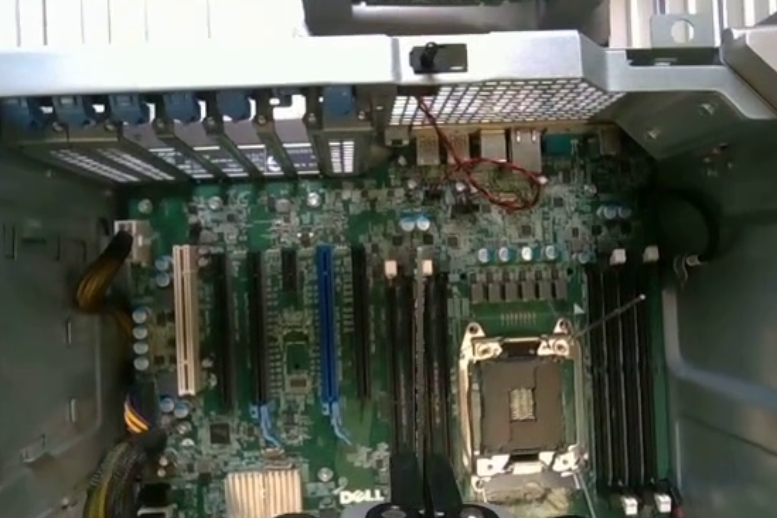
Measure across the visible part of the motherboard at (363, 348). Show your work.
Actual size ≈ 31.7 cm
Opposite edges: (133, 361), (658, 333)
Size in the image = sqrt((658 - 133)^2 + (361 - 333)^2) = 526 px
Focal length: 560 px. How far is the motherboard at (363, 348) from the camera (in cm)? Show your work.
Distance from the camera = focal length * actual size / size in the image = 560 * 31.7 / 526 = 33.7 cm
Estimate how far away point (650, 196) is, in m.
0.347
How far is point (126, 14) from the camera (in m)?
0.353
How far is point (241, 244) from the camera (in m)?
0.335
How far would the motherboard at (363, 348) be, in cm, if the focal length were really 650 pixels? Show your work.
Distance from the camera = focal length * actual size / size in the image = 650 * 31.7 / 526 = 39.2 cm
